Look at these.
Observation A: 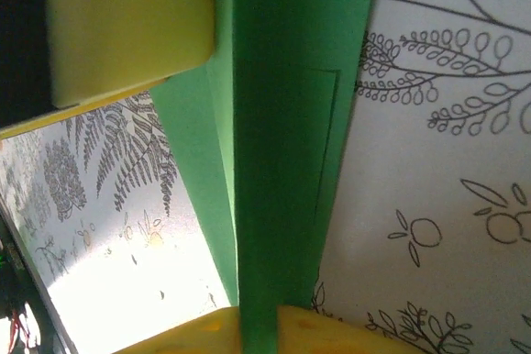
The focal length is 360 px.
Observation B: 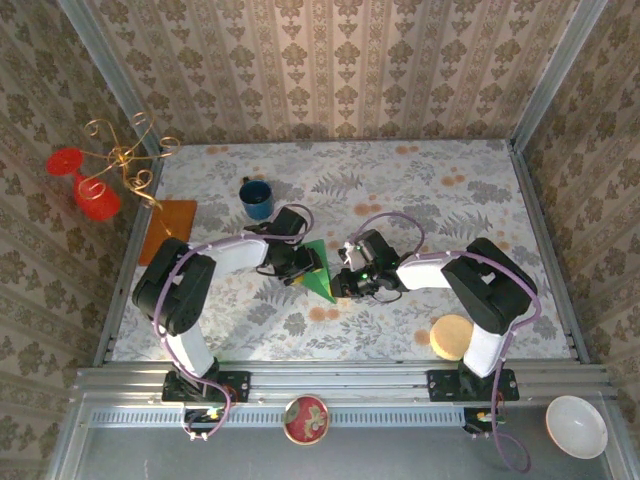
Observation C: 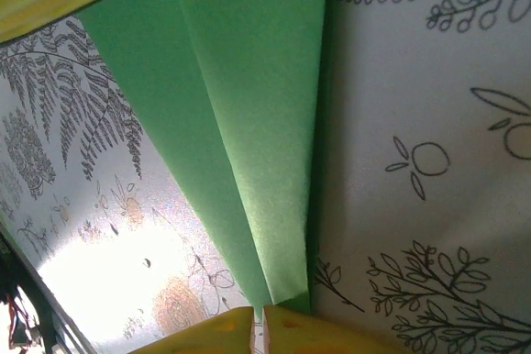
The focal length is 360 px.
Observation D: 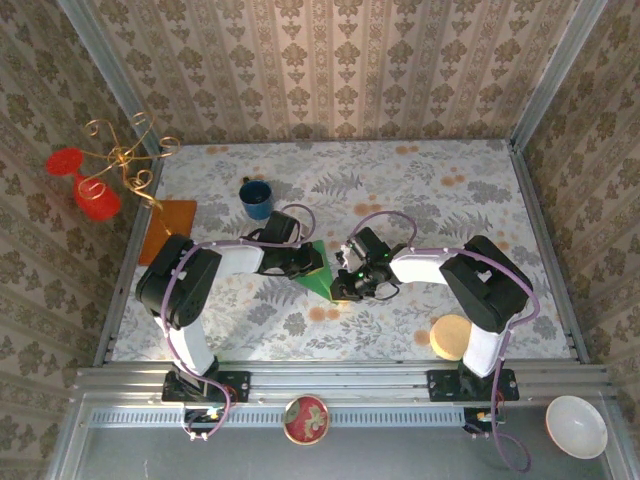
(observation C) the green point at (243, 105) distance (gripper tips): 2.2 inches.
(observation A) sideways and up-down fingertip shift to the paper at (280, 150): Right 0.2 inches, then up 1.7 inches.
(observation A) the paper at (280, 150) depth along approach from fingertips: 0.4 inches.
